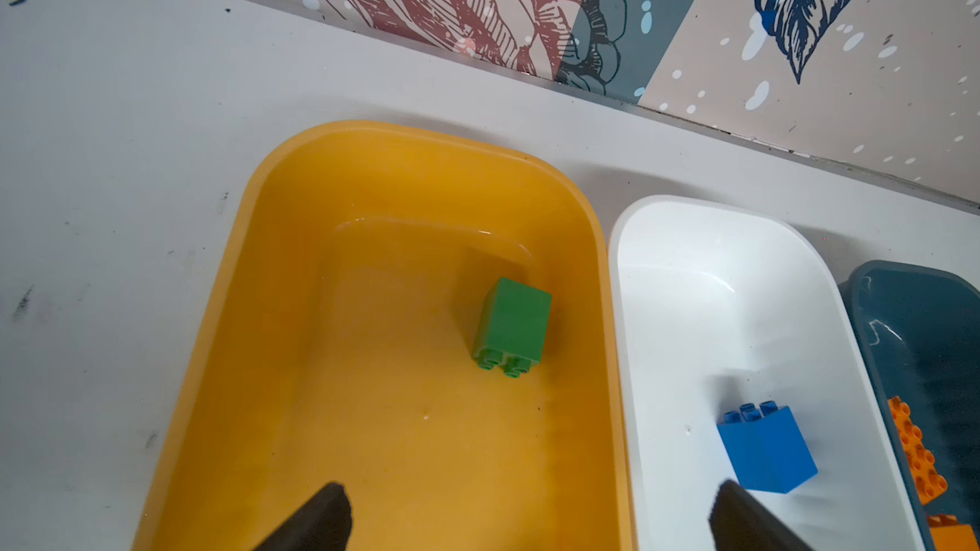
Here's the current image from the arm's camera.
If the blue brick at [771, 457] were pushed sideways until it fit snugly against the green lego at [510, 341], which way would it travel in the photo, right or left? left
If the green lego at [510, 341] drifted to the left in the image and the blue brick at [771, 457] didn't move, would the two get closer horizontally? no
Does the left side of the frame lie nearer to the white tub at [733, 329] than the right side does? no
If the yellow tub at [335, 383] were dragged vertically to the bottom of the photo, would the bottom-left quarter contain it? yes
